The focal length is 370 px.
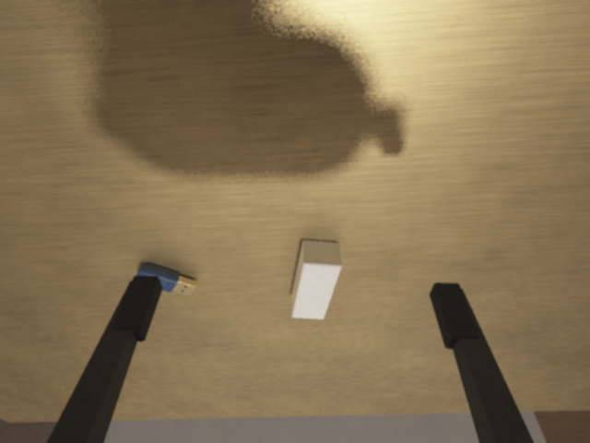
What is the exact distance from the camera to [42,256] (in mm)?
225

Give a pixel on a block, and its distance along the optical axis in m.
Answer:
(315, 279), 0.211 m

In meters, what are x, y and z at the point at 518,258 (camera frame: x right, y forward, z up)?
(0.137, 0.227, -0.023)

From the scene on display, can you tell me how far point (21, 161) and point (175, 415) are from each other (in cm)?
36.6

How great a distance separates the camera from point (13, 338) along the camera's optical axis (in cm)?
29.9

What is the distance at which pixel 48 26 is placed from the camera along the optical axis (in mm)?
133

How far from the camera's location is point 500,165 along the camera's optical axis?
0.177m

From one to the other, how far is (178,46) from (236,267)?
0.438 feet

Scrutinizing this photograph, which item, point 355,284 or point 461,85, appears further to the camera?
point 355,284

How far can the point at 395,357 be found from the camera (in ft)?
1.066

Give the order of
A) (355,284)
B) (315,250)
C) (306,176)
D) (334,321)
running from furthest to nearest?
(334,321)
(355,284)
(315,250)
(306,176)

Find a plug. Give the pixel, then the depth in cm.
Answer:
[168, 279], 22.9 cm

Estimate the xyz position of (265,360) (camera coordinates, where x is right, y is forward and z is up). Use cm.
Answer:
(-2.7, 32.9, -12.3)

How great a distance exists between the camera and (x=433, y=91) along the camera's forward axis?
150 mm

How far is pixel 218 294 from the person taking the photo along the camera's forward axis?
0.255 m

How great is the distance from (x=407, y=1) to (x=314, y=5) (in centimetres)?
3.2

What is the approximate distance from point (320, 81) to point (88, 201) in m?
0.134

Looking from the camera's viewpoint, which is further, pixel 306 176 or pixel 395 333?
pixel 395 333

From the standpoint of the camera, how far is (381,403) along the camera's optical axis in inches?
16.03
